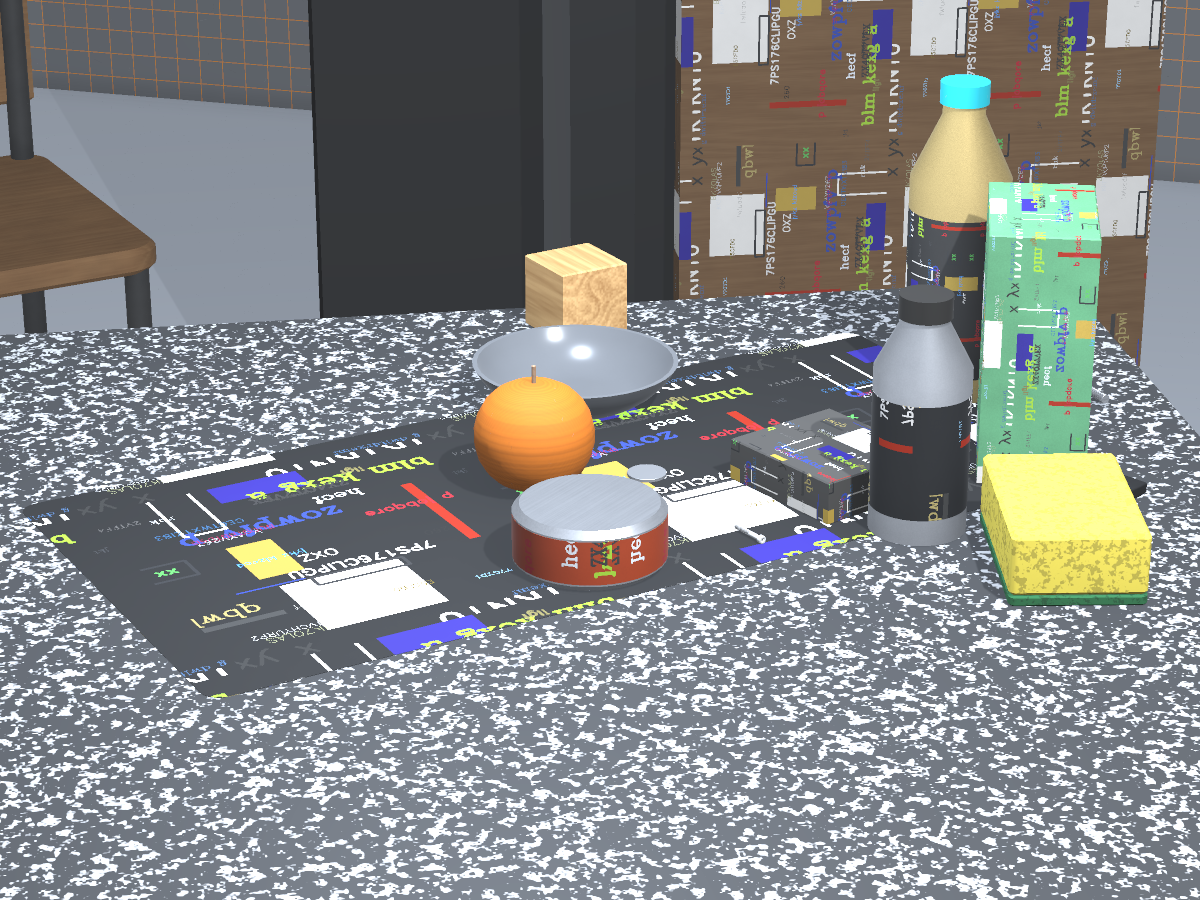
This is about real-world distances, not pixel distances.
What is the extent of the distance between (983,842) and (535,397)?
0.45 meters

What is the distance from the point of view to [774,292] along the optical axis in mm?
3517

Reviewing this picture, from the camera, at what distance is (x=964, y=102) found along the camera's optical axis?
1.80 m

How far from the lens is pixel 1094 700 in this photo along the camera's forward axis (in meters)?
1.50

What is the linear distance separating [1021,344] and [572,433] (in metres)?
0.26

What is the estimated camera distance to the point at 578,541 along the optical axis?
5.245 ft

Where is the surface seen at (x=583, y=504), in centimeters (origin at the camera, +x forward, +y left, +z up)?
(163.2, 0.9, -2.9)

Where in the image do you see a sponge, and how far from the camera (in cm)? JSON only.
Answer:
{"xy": [1064, 530], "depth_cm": 158.8}

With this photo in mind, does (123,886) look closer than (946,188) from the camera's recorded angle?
Yes

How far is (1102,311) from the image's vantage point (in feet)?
11.78

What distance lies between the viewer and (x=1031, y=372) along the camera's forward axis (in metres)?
1.72

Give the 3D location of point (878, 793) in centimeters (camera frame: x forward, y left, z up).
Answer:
(141.1, -13.0, -16.0)

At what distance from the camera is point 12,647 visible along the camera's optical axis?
1552 millimetres

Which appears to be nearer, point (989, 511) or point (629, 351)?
point (989, 511)

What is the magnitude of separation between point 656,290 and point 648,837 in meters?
2.25

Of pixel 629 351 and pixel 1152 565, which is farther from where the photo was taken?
pixel 629 351

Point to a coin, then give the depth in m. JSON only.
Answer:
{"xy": [646, 473], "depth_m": 1.755}

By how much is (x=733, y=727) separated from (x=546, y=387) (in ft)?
1.02

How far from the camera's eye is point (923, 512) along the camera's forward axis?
5.441 feet
